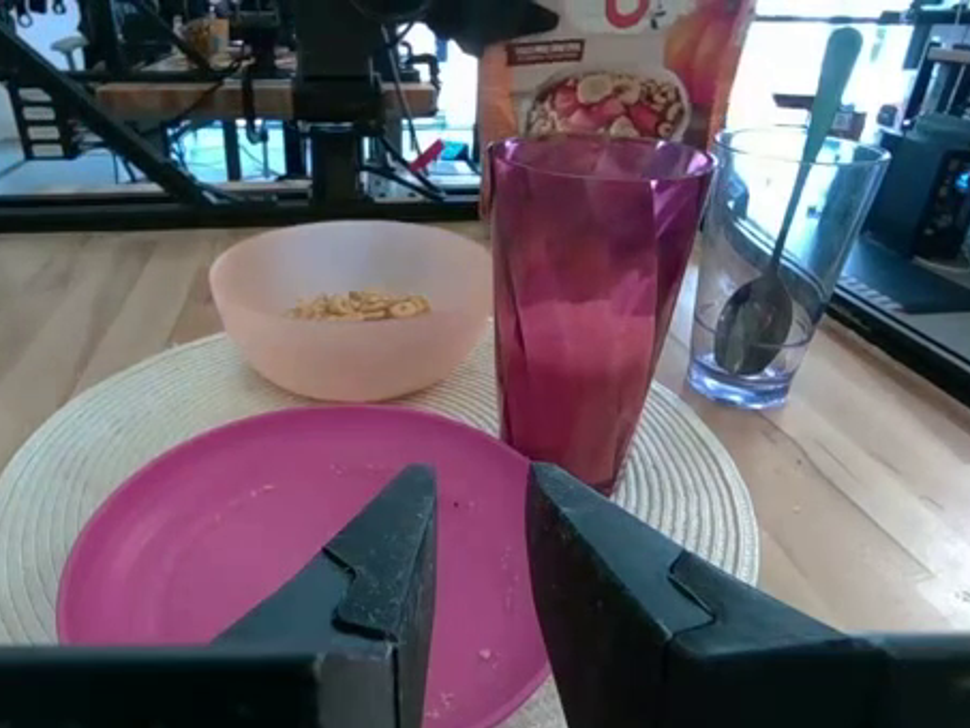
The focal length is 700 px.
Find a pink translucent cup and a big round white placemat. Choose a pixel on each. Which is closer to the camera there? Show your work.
Pink translucent cup: at (596, 195), depth ≈ 25.8 cm
Big round white placemat: at (191, 388), depth ≈ 43.1 cm
Comparison: 25.8 < 43.1
Answer: pink translucent cup
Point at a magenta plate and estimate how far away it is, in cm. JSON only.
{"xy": [225, 514], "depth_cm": 31.8}
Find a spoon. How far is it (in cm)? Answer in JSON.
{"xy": [759, 311], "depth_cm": 39.2}
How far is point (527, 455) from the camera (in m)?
0.337
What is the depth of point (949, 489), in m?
0.352
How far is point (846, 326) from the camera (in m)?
0.522
